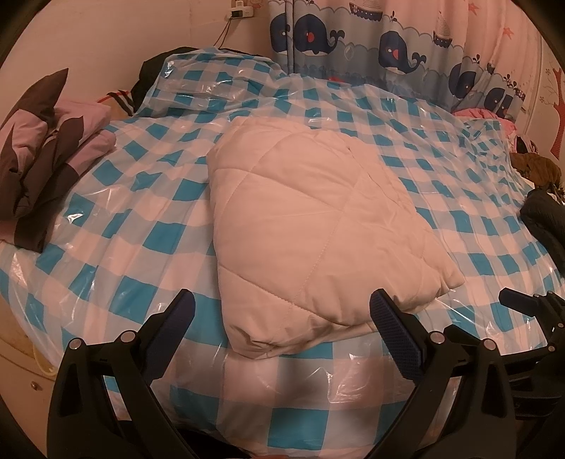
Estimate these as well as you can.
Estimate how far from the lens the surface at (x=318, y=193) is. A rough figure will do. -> 8 in
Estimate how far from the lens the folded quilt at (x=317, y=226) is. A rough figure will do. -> 7 in
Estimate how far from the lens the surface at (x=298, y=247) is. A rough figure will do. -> 6 in
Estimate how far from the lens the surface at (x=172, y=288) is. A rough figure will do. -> 9 in
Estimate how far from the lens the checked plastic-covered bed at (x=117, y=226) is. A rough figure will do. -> 11 in
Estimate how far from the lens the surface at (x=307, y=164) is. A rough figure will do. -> 8 in
